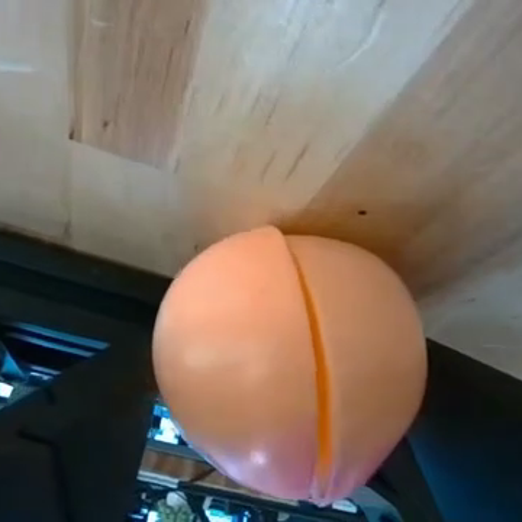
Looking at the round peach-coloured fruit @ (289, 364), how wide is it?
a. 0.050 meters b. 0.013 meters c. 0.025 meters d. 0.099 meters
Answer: a.
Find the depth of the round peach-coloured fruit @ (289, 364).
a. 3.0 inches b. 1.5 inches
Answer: a.
